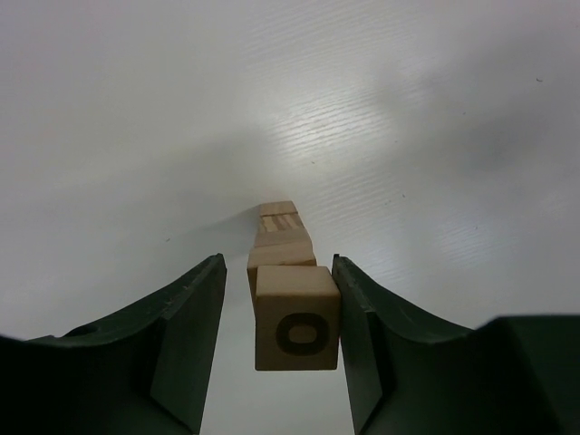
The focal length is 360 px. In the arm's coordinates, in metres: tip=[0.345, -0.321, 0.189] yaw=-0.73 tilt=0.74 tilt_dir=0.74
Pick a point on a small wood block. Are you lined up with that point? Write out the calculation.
Small wood block: at (285, 207)
Going straight down, the gripper lands at: (277, 262)
Gap right in the picture ≈ 0.014 m
Gap up in the picture ≈ 0.007 m
Picture right, in the arm's axes = (cos(yaw), sin(yaw)) = (cos(-0.73), sin(-0.73)) = (0.745, -0.667)
Picture up, in the arm's axes = (-sin(yaw), cos(yaw)) = (0.667, 0.745)
Move = gap right × picture right + gap up × picture up = 0.014 × (0.745, -0.667) + 0.007 × (0.667, 0.745) = (0.015, -0.004) m
Target = tip + move = (0.345, -0.321) + (0.015, -0.004) = (0.360, -0.325) m
Length of the move = √(0.015² + (-0.004)²) = 0.016 m
Lined up (within 0.02 m)? 0.016 < 0.02, so yes
